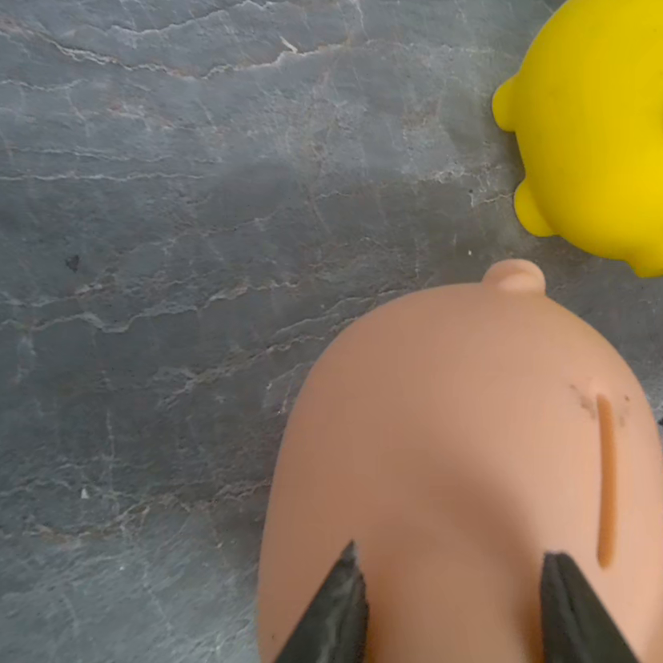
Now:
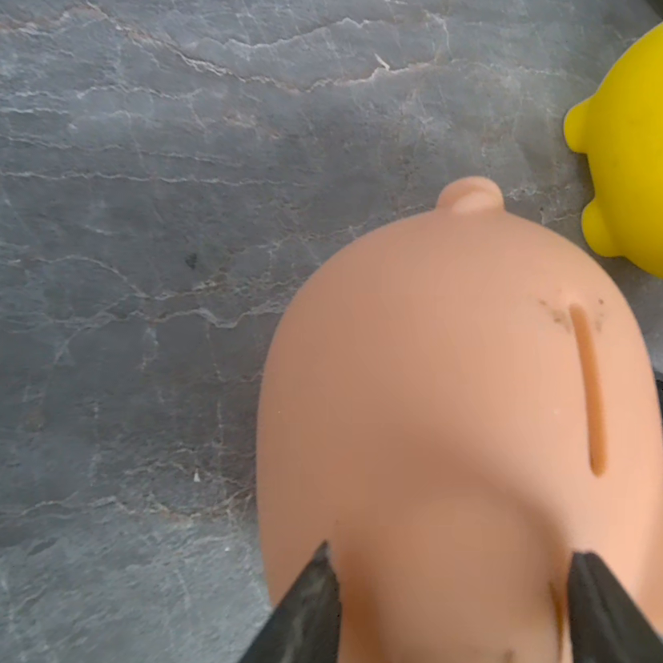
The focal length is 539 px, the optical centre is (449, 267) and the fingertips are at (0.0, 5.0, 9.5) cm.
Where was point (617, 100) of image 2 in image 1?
[538, 72]
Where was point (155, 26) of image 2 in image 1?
[25, 14]
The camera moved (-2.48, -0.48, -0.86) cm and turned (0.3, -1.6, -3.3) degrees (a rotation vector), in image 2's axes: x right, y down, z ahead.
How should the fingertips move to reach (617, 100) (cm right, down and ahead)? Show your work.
Same point in image 1: (538, 72)
Lens distortion: small
With the camera's turn undone = (538, 72) rotated by (-0.3, 1.6, 3.3) degrees = (564, 80)
Parallax in x = 564 − 617 = -53 px
Pixels from centre = 564 − 449 = 115 px
Depth = (focal length × move right − pixels from centre × move ahead) / parallax = (539 × (-2.48) − 115 × (-0.86)) / (-53) = (-1336.72 − (-98.9)) / (-53) = -1237.82 / (-53) = 23.4 cm
Right of the camera ≈ 7.3 cm
Down from the camera ≈ -6.8 cm
Offset = (right, down, depth) − fingertips = (7.3, -6.8, 23.4) − (0.0, 5.0, 9.5) = (7.3, -11.8, 13.9) cm
Between the fingers? no
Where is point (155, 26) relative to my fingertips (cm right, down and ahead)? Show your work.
Same point in image 1: (25, 14)
Lens distortion: small
With the camera's turn undone = (25, 14) rotated by (-0.3, 1.6, 3.3) degrees = (65, 0)
Parallax in x = 65 − 155 = -90 px
Pixels from centre = 65 − 449 = -384 px
Depth = (focal length × move right − pixels from centre × move ahead) / parallax = (539 × (-2.48) − (-384) × (-0.86)) / (-90) = (-1336.72 − 330.24) / (-90) = -1666.96 / (-90) = 18.5 cm
Right of the camera ≈ -10.1 cm
Down from the camera ≈ -7.8 cm
Offset = (right, down, depth) − fingertips = (-10.1, -7.8, 18.5) − (0.0, 5.0, 9.5) = (-10.1, -12.8, 9.0) cm
Between the fingers? no
